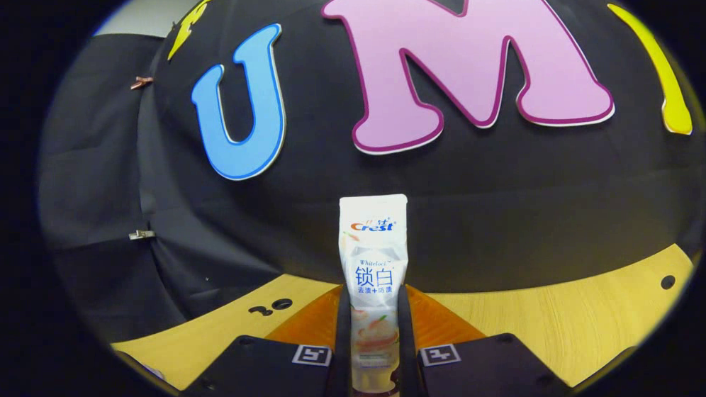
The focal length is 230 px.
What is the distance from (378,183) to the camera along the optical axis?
0.34 m

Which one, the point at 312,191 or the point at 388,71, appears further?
the point at 312,191

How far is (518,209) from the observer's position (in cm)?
26.3

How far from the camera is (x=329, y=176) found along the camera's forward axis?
0.37m

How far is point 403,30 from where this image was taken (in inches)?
8.80

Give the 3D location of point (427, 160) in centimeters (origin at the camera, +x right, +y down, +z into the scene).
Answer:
(10.1, -5.8, 29.4)

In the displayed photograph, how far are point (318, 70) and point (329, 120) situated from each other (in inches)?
3.71

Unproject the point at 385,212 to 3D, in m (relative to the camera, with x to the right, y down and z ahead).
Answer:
(0.019, 0.010, 0.136)

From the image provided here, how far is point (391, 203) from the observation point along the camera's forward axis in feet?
0.45

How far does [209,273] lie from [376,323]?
0.72 metres

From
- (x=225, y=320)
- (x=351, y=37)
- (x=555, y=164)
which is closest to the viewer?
(x=555, y=164)

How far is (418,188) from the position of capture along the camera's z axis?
31.8 centimetres

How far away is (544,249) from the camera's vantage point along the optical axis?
0.863ft

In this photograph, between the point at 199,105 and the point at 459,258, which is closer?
the point at 459,258

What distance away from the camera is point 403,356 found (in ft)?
0.23

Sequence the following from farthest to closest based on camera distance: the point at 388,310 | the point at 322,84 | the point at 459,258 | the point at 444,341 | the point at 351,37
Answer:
1. the point at 459,258
2. the point at 322,84
3. the point at 351,37
4. the point at 388,310
5. the point at 444,341

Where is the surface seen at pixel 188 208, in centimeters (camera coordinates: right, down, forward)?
(-54.6, 4.4, 61.3)

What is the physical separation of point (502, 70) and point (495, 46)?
40 mm

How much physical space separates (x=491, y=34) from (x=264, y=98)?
1.249ft

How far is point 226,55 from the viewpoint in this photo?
35.8 centimetres

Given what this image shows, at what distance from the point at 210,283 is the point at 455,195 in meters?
0.78

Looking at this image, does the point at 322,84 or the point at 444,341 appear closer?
the point at 444,341

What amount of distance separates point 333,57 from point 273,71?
120 mm
